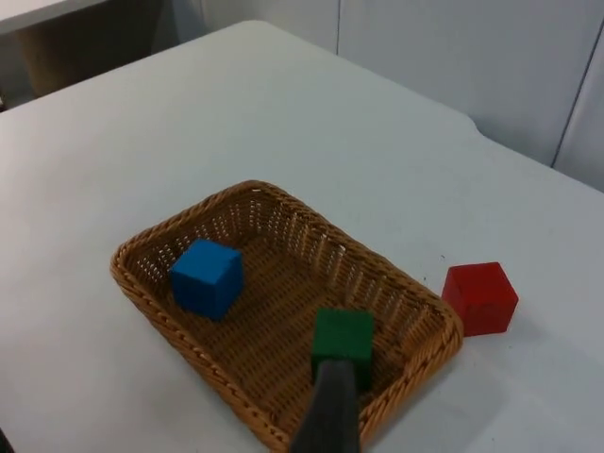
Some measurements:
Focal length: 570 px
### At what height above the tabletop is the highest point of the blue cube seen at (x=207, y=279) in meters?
Its top is 0.062 m up.

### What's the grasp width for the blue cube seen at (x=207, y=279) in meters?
0.073 m or so.

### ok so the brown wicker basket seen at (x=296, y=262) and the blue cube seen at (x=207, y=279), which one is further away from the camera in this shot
The farther one is the brown wicker basket.

